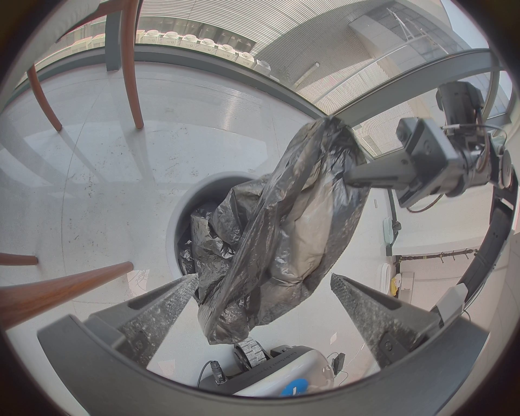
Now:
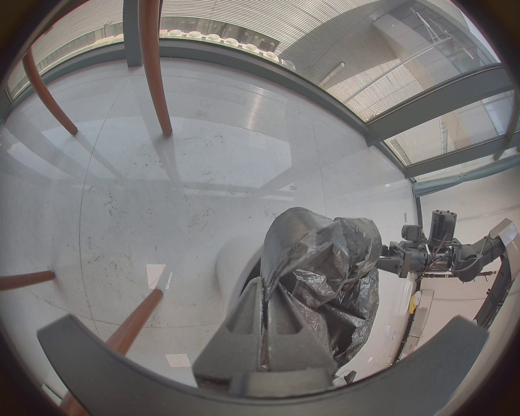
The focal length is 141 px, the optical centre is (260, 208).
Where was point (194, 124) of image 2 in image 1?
[163, 119]
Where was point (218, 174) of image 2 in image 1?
[182, 160]
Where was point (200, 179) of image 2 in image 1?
[166, 164]
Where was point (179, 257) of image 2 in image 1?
[148, 231]
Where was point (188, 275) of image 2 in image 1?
[156, 248]
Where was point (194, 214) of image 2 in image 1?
[162, 194]
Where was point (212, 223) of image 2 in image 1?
[177, 201]
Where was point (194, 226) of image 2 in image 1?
[161, 203]
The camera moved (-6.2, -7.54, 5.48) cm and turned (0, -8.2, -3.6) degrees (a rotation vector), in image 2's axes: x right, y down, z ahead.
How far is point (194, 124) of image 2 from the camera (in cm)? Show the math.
In image 1: (163, 119)
Lens distortion: too large to triangulate
Depth: about 39.0 cm
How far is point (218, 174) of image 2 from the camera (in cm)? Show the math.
In image 1: (182, 160)
Lens distortion: too large to triangulate
Depth: about 39.8 cm
